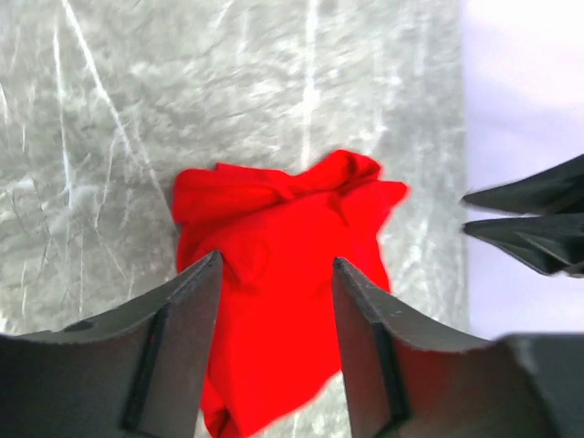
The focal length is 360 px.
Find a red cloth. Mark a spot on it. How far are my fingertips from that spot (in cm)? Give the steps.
Where the fingertips would meet: pixel (276, 263), depth ≈ 14.9 cm
Red cloth: pixel (278, 225), depth ≈ 25.8 cm
Ahead = object depth - fingertip depth = 25.8 - 14.9 = 10.9 cm
Right of the fingertips ≈ -0.3 cm
Down from the fingertips ≈ -1.4 cm
Straight-line distance = sqrt(ahead^2 + right^2 + down^2) = sqrt(10.9^2 + (-0.3)^2 + (-1.4)^2) = 11.0 cm
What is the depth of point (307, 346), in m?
0.30
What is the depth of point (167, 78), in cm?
24.1
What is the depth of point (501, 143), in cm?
57.7
